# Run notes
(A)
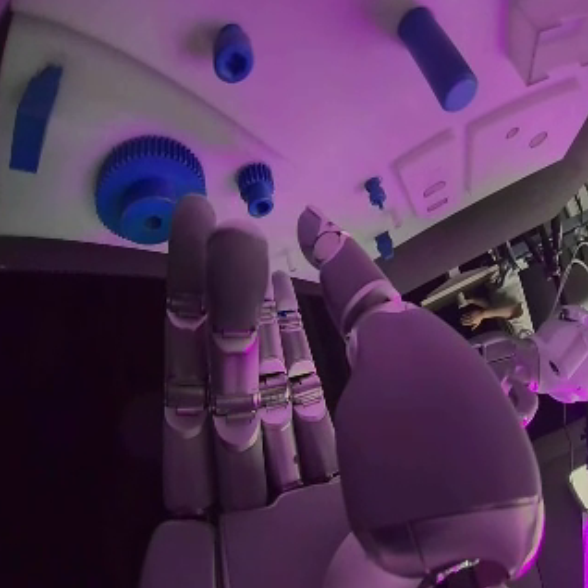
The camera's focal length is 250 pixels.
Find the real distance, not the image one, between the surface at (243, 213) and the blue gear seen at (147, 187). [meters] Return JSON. {"estimate_m": 0.079}
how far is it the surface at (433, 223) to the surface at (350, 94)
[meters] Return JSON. {"estimate_m": 0.234}
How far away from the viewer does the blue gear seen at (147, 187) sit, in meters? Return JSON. {"estimate_m": 0.111}
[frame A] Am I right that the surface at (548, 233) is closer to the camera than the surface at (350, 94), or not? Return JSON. {"estimate": false}
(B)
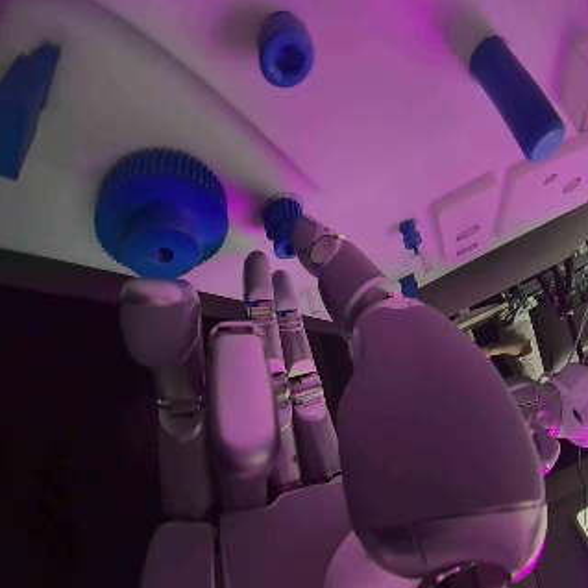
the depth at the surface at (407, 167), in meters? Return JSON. {"estimate_m": 0.123}
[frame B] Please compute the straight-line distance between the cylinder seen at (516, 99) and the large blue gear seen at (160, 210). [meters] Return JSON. {"estimate_m": 0.128}
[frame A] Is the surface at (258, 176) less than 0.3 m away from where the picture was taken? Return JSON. {"estimate": true}
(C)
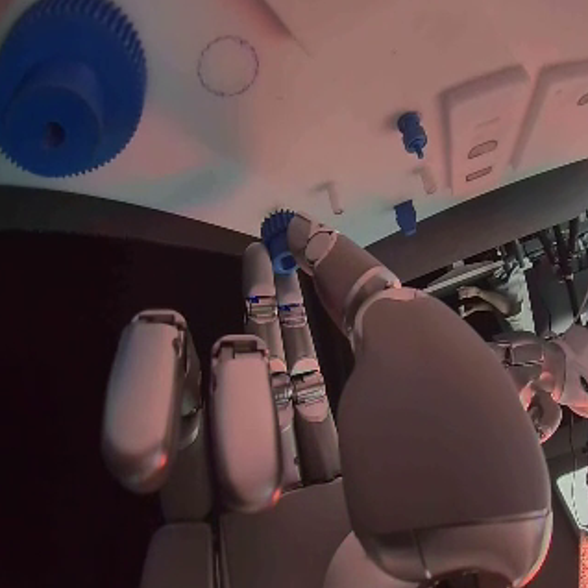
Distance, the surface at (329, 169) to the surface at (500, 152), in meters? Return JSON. {"estimate_m": 0.135}
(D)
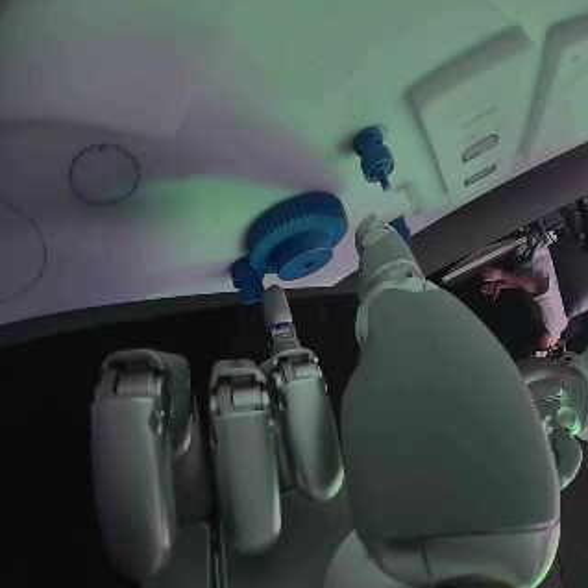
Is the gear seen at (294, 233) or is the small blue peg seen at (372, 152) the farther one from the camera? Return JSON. {"estimate": "gear"}
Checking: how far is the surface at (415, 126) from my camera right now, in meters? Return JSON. {"estimate_m": 0.096}
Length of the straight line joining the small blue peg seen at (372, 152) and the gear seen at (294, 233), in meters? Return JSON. {"estimate_m": 0.053}
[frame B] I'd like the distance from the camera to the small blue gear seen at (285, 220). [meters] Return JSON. {"estimate_m": 0.124}
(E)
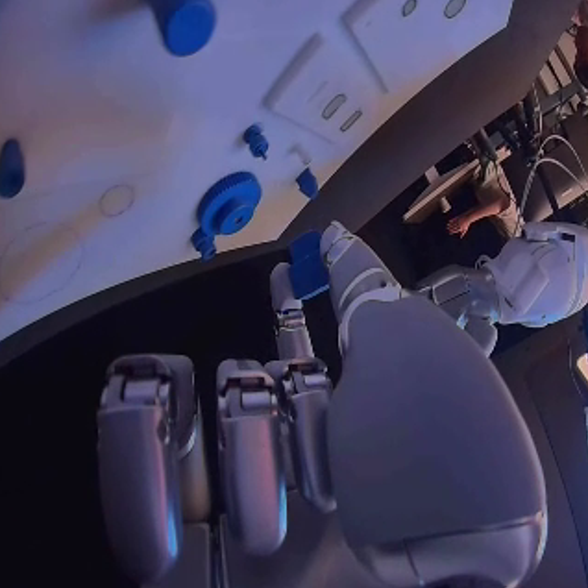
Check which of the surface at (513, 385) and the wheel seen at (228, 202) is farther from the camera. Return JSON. {"estimate": "surface at (513, 385)"}
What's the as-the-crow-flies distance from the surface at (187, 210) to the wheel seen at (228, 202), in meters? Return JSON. {"estimate_m": 0.035}
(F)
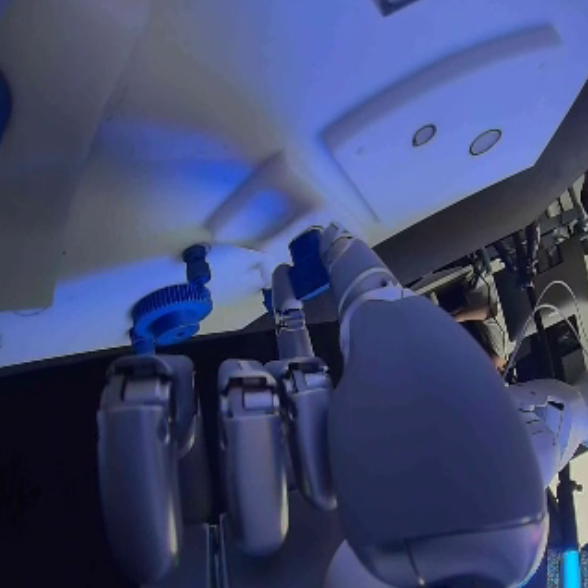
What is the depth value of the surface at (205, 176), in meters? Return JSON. {"estimate_m": 0.098}
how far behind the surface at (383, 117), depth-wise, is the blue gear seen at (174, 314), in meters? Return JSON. {"estimate_m": 0.083}
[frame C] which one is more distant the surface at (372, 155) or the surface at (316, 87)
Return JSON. {"estimate": "surface at (372, 155)"}
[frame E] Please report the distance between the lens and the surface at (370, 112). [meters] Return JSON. {"estimate_m": 0.219}
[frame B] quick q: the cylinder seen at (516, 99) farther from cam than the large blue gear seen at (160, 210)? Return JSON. {"estimate": false}
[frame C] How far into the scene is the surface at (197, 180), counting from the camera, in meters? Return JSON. {"estimate_m": 0.136}
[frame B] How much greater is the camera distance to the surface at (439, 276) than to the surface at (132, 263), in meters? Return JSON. {"estimate_m": 0.186}
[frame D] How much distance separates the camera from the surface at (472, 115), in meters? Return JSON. {"estimate_m": 0.081}
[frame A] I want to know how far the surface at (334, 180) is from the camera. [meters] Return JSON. {"estimate_m": 0.181}
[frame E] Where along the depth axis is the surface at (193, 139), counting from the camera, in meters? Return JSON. {"estimate_m": 0.148}
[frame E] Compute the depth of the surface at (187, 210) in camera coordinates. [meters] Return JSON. {"estimate_m": 0.201}
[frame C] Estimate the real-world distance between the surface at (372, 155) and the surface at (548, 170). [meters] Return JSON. {"estimate_m": 0.240}
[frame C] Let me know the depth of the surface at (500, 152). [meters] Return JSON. {"estimate_m": 0.140}
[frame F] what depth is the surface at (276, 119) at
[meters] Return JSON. {"estimate_m": 0.086}
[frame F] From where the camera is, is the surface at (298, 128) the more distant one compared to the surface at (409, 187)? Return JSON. {"estimate": false}
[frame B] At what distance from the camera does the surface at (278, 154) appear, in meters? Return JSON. {"estimate_m": 0.106}
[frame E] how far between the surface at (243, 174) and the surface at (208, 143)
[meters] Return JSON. {"estimate_m": 0.050}
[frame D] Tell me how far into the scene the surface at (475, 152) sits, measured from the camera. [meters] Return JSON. {"estimate_m": 0.107}
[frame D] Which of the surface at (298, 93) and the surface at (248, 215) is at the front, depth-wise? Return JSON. {"estimate": "surface at (298, 93)"}
